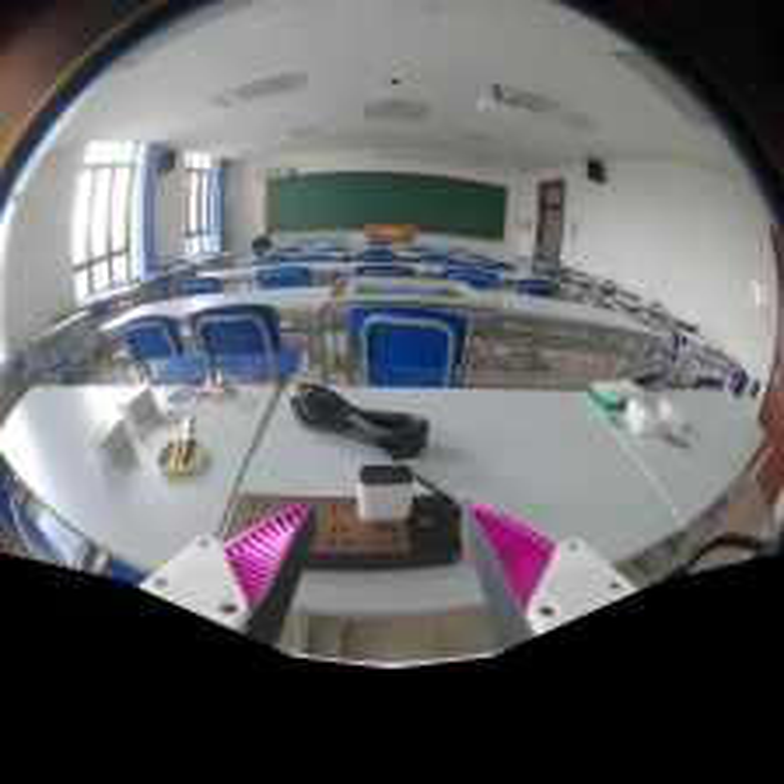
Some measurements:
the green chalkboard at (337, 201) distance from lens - 562.5 centimeters.
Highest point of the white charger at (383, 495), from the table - 8.2 centimeters.
